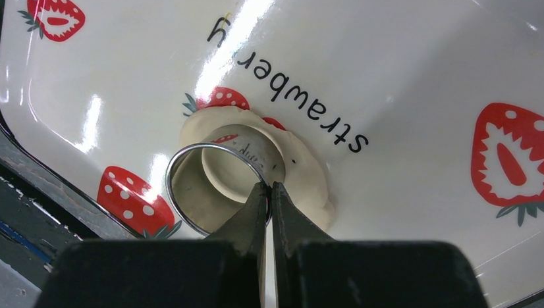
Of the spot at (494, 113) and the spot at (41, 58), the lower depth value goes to the spot at (494, 113).
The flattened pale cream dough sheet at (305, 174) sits 6.6 in from the camera.
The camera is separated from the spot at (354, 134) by 6.3 in.
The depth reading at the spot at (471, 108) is 5.4 in.
